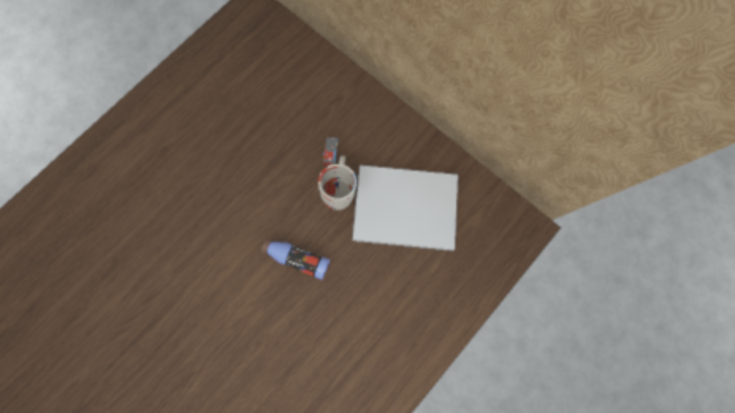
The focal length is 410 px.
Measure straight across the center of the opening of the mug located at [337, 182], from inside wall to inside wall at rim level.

2.7 inches

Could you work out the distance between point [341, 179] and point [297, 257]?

7.8 inches

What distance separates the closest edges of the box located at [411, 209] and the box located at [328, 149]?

2.2 inches

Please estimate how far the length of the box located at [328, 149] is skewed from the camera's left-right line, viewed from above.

83°

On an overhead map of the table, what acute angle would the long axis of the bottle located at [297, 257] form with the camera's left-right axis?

21°

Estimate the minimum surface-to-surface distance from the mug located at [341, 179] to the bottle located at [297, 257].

4.2 inches

